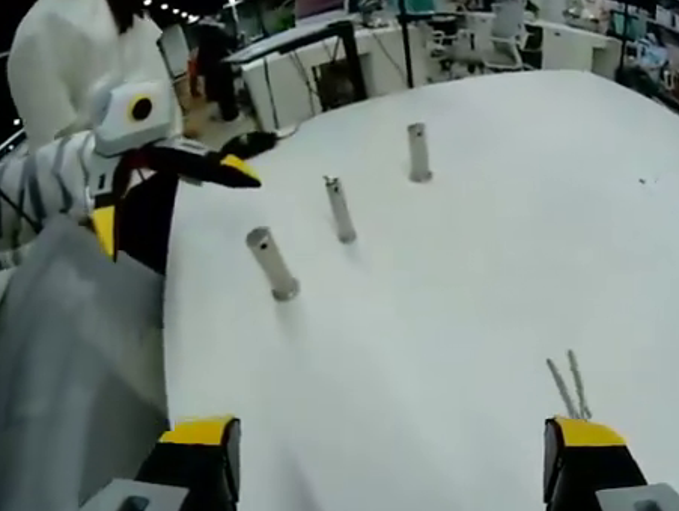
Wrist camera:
> If I drew a straight line from point (453, 478) to point (578, 336), how long would it be? Answer in cm.
13.3
> Looking at this photo, is point (453, 478) farther from the camera than point (264, 30)? True or false?
false
> I'd like the distance from the camera to point (148, 448). Answer in cm.
19.6
> how far is it point (264, 30) to point (148, 448)
Answer in cm.
464.4
> Point (210, 198) is how far from the camera? Answer in cm.
44.6
> Point (316, 495): less than 10 centimeters from camera? True or false?
false
> depth from camera for point (217, 137)
Answer in cm.
315.1
> Kindly provide the distance between point (210, 198) and point (217, 137). Answer in cm.
317.6
